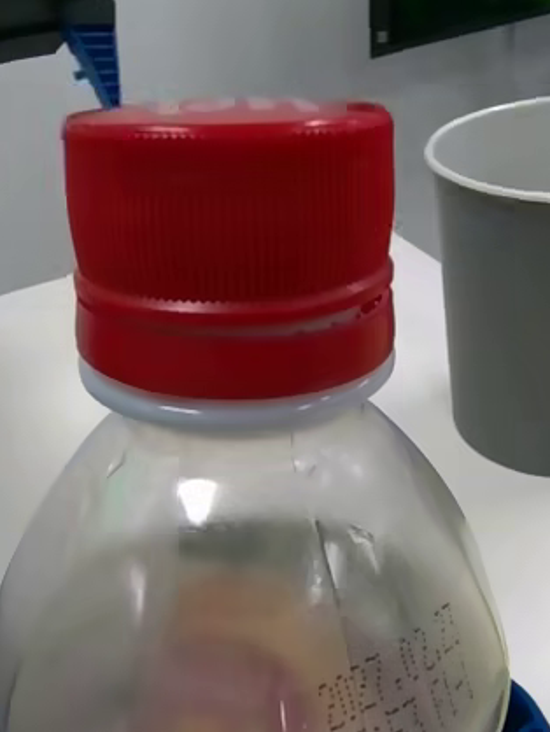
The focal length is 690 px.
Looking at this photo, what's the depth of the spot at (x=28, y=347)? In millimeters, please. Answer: 807
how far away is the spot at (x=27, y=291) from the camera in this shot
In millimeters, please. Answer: 939
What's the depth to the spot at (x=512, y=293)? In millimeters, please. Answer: 450
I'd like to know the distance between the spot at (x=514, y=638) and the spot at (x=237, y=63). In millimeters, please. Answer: 1647
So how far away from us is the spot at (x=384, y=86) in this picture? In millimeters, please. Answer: 1975
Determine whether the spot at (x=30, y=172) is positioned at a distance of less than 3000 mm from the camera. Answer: yes
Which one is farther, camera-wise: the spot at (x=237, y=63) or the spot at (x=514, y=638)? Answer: spot at (x=237, y=63)
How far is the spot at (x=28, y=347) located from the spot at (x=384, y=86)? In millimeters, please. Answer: 1507
